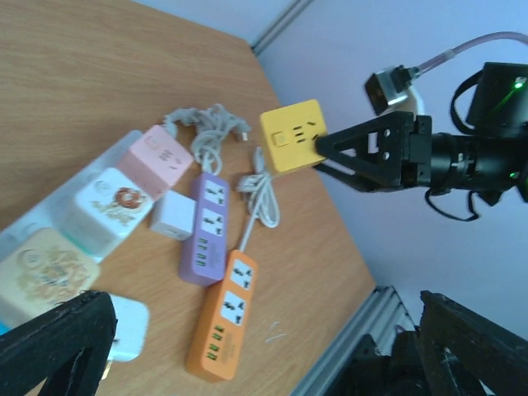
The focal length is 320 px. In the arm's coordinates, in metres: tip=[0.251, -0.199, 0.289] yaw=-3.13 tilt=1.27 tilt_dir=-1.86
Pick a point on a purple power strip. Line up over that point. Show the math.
Purple power strip: pixel (202, 264)
Spot straight below the gripper: below the image
Error right in the image ≈ 0.126 m
Error up in the image ≈ 0.154 m
Image right, in the arm's axes = (cos(yaw), sin(yaw)) = (cos(-3.13), sin(-3.13)) = (-1.000, -0.012)
Image up, in the arm's axes = (-sin(yaw), cos(yaw)) = (0.012, -1.000)
Move = error right * image right + error up * image up = 0.126 * (-1.000, -0.012) + 0.154 * (0.012, -1.000) = (-0.124, -0.156) m
New position = tip + move = (0.251, -0.199) + (-0.124, -0.156) = (0.127, -0.355) m
Distance to move = sqrt((-0.124)^2 + (-0.156)^2) = 0.199 m
Lined up before the move (within 0.02 m)? 0.199 >= 0.02, so no
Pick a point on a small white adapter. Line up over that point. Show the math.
Small white adapter: pixel (173, 214)
Spot straight below the gripper: below the image
Error right in the image ≈ 0.073 m
Error up in the image ≈ 0.203 m
Image right, in the arm's axes = (cos(yaw), sin(yaw)) = (cos(-3.13), sin(-3.13)) = (-1.000, -0.012)
Image up, in the arm's axes = (-sin(yaw), cos(yaw)) = (0.012, -1.000)
Move = error right * image right + error up * image up = 0.073 * (-1.000, -0.012) + 0.203 * (0.012, -1.000) = (-0.071, -0.204) m
New position = tip + move = (0.251, -0.199) + (-0.071, -0.204) = (0.180, -0.403) m
Distance to move = sqrt((-0.071)^2 + (-0.204)^2) = 0.216 m
Lined up before the move (within 0.02 m)? 0.216 >= 0.02, so no
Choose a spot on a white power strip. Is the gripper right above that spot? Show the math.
White power strip: pixel (41, 216)
Spot straight below the gripper: below the image
Error right in the image ≈ -0.052 m
Error up in the image ≈ 0.137 m
Image right, in the arm's axes = (cos(yaw), sin(yaw)) = (cos(-3.13), sin(-3.13)) = (-1.000, -0.012)
Image up, in the arm's axes = (-sin(yaw), cos(yaw)) = (0.012, -1.000)
Move = error right * image right + error up * image up = -0.052 * (-1.000, -0.012) + 0.137 * (0.012, -1.000) = (0.054, -0.136) m
New position = tip + move = (0.251, -0.199) + (0.054, -0.136) = (0.305, -0.335) m
Distance to move = sqrt(0.054^2 + (-0.136)^2) = 0.146 m
Lined up (within 0.02 m)? 0.146 >= 0.02, so no
